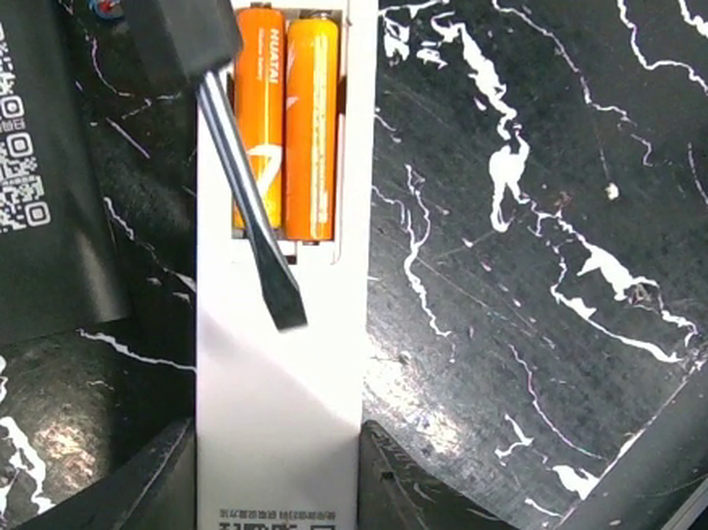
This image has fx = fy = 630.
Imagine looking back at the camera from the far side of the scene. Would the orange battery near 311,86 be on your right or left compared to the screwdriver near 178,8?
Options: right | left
left
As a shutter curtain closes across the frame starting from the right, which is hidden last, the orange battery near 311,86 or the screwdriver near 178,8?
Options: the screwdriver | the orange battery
the screwdriver
